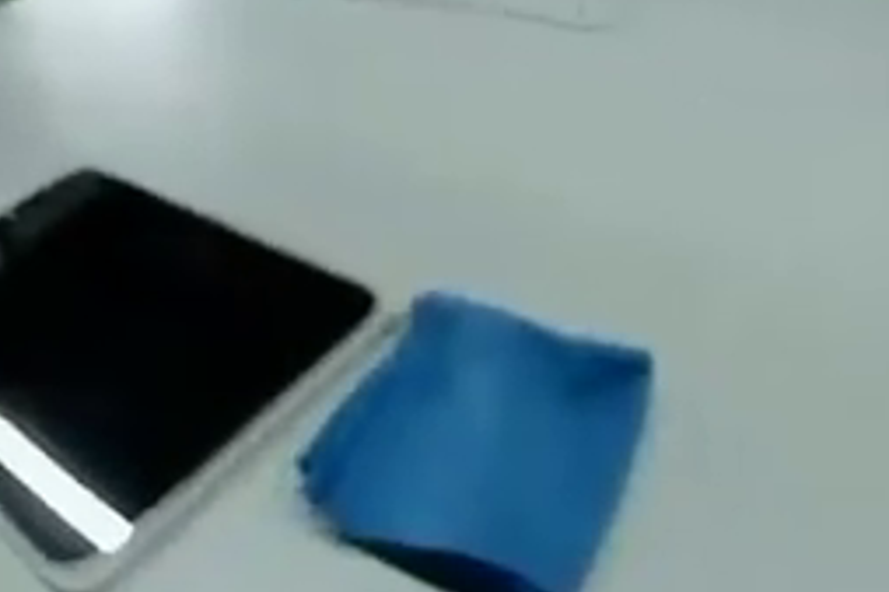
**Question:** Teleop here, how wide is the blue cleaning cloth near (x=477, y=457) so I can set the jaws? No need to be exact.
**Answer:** Around 9 centimeters across.

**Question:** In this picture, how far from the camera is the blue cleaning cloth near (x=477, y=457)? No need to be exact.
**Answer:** About 21 centimeters.

